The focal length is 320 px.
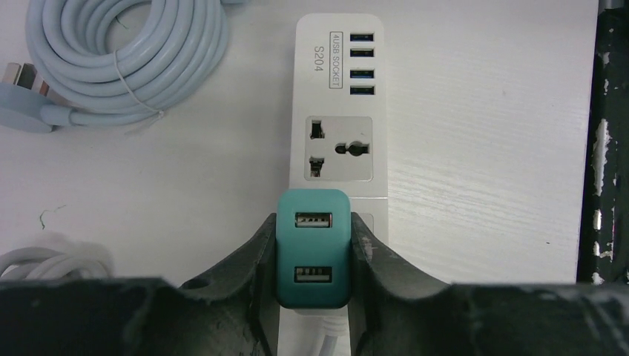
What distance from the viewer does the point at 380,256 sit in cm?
9.2

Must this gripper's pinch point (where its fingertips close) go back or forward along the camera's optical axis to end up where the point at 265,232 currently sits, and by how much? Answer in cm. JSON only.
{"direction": "back", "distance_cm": 3.5}

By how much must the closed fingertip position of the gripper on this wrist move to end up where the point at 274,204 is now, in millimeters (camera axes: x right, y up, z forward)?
(-24, 4, 37)

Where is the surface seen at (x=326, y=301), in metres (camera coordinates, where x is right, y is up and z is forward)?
(0.002, -0.039, 0.102)

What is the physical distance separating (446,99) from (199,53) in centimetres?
14.8

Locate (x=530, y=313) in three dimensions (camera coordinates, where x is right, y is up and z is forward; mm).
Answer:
(22, -14, 33)

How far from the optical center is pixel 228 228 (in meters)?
0.185

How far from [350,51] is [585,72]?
0.500 ft

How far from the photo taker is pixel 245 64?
204 mm

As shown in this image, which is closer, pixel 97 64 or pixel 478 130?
pixel 97 64

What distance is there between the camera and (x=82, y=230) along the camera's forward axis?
187 mm

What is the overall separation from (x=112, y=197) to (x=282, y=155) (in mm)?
105

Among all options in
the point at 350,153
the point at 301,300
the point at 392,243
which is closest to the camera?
the point at 301,300

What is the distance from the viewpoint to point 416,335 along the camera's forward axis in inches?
1.83

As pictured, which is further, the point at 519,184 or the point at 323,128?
the point at 519,184

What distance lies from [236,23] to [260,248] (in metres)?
0.170

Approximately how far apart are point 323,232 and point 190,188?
0.377 feet

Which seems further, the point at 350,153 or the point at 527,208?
the point at 527,208

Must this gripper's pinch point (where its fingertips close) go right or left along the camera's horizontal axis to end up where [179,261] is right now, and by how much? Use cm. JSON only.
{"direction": "left", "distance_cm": 7.8}

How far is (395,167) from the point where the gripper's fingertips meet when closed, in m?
0.066

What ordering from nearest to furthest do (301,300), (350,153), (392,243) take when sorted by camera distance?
(301,300)
(350,153)
(392,243)

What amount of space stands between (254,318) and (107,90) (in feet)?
0.526

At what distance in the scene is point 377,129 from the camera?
0.534 ft

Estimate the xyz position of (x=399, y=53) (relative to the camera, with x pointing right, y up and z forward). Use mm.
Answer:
(51, 80, 203)

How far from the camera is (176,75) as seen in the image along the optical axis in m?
0.172

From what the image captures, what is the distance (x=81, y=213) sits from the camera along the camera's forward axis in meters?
0.188

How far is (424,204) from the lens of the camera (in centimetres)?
18.5
